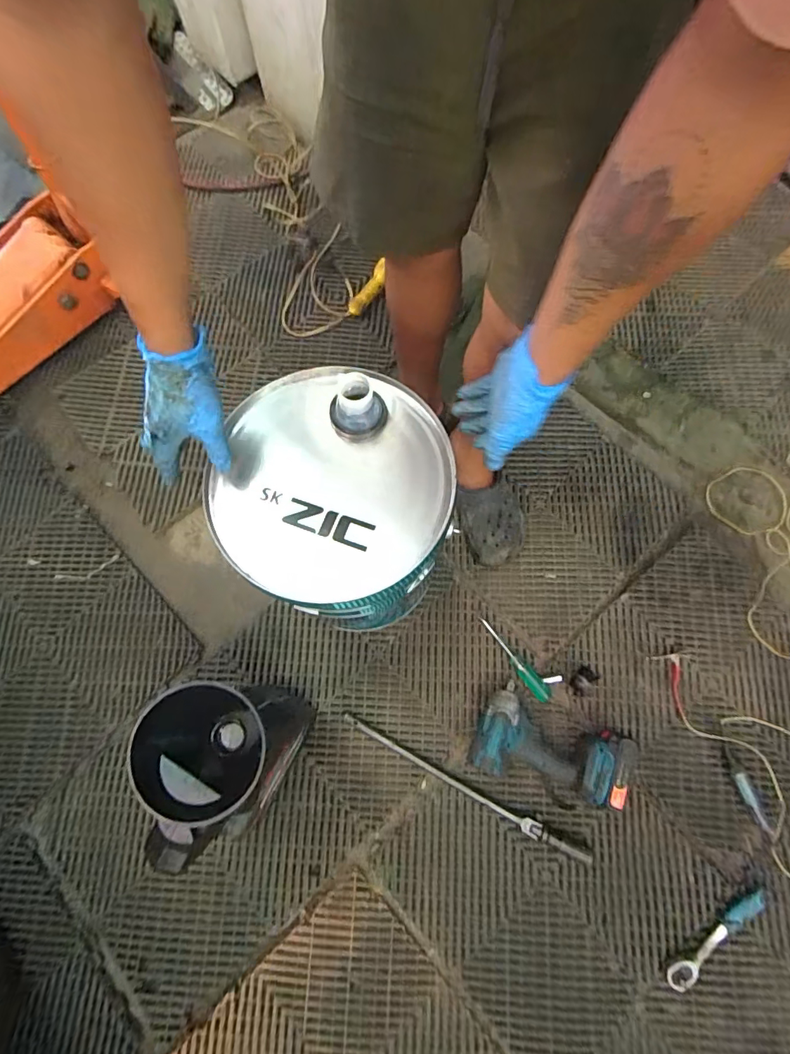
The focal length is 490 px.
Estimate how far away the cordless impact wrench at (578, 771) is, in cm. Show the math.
Edges: (477, 721), (634, 769)
Physical size parallel to the image plane ~ 26.5 cm
Size in the image = sqrt((634 - 477)**2 + (769 - 721)**2) = 164 px
Distance from the camera = focal length * physical size / size in the image = 490 * 26.5 / 164 = 79.2 cm
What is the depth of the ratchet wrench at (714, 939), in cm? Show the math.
Edges: (765, 889), (669, 987)
Physical size parallel to the image plane ~ 20.3 cm
Size in the image = sqrt((765 - 669)**2 + (987 - 889)**2) = 137 px
Distance from the camera = focal length * physical size / size in the image = 490 * 20.3 / 137 = 72.6 cm
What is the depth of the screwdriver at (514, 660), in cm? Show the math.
Edges: (481, 621), (551, 697)
Physical size parallel to the image plane ~ 18.1 cm
Size in the image = sqrt((551 - 481)**2 + (697 - 621)**2) = 103 px
Distance from the camera = focal length * physical size / size in the image = 490 * 18.1 / 103 = 86.1 cm
